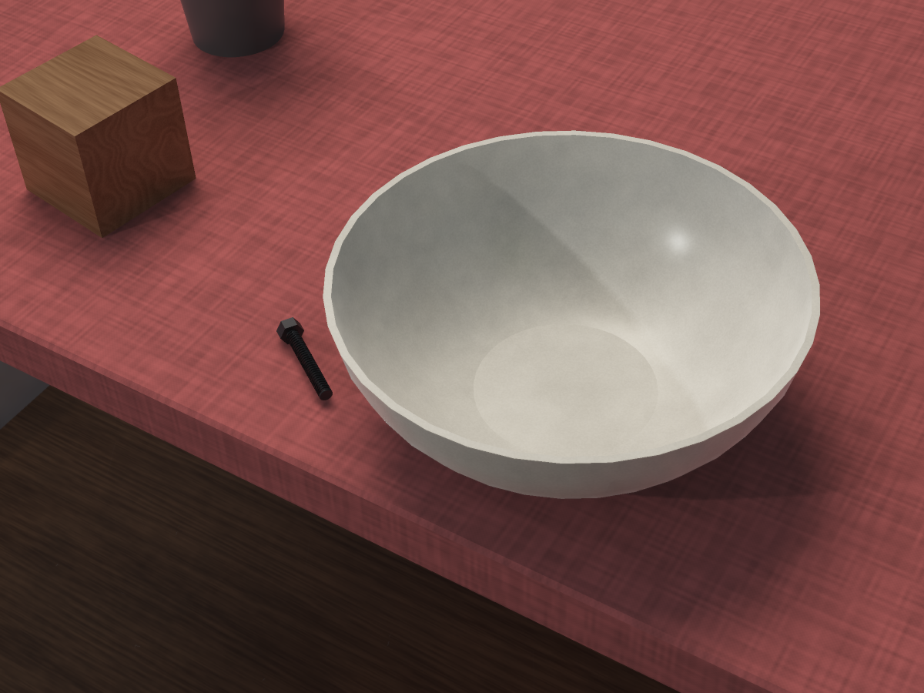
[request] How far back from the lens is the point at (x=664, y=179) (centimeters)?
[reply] ~58.8 cm
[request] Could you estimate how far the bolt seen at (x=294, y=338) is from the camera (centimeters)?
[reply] ~58.9 cm
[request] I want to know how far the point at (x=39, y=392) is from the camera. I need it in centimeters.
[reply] ~151.9 cm
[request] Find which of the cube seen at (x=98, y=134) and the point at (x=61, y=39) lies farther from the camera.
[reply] the point at (x=61, y=39)
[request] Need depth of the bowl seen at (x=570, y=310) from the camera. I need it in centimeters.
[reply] ~59.9 cm
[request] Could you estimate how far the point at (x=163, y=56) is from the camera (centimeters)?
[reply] ~75.8 cm
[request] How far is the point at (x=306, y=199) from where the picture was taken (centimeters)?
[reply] ~66.7 cm
